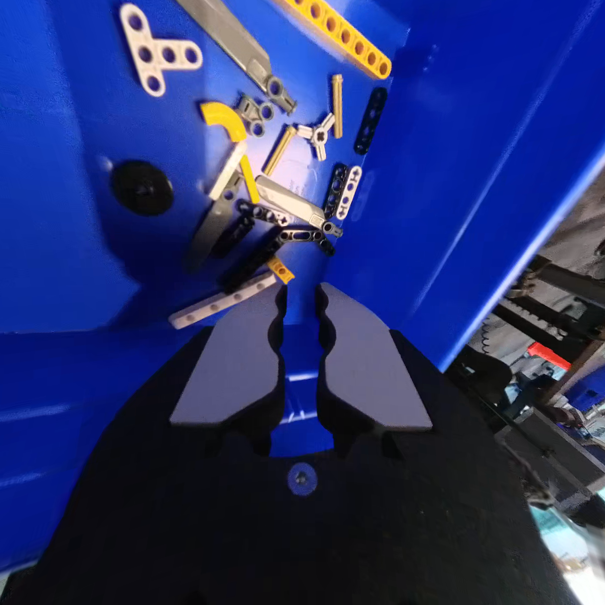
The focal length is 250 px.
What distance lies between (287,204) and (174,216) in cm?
6.2

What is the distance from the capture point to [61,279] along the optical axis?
129 mm

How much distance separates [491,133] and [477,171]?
0.014 metres

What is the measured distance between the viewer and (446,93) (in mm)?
112

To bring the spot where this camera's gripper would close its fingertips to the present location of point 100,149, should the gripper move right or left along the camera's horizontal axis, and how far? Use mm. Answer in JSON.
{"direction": "left", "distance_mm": 85}

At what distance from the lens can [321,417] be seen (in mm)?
77

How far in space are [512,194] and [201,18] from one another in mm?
134

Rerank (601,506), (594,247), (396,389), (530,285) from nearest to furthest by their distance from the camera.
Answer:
(396,389)
(530,285)
(601,506)
(594,247)

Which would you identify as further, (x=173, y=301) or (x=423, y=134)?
(x=173, y=301)

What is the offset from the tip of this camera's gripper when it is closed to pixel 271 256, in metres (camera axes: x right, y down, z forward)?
(-0.019, -0.021, 0.017)

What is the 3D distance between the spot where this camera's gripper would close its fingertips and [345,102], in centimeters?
9.9

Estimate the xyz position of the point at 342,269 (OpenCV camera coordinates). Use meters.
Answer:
(0.028, -0.023, 0.177)

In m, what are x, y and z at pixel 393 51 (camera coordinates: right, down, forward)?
(0.046, -0.126, 0.128)

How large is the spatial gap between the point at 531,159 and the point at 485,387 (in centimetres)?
202.3

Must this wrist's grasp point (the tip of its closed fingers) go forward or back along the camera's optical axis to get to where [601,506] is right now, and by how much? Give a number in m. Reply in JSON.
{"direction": "forward", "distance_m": 1.124}

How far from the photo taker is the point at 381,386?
7.3 centimetres

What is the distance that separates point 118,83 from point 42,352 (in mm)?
131

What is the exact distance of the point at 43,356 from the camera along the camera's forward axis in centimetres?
12.9

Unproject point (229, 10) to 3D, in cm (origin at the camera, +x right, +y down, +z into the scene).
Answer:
(-2.9, -11.5, 10.0)

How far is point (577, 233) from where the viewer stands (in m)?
1.992

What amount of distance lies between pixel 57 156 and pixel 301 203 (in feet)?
0.360

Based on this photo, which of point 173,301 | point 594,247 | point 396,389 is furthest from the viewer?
point 594,247

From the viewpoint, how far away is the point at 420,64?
0.394 ft

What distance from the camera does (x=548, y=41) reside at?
0.275 feet

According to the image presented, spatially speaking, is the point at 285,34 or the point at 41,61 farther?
the point at 285,34

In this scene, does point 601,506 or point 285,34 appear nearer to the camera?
point 285,34

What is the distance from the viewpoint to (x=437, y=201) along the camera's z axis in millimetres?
118
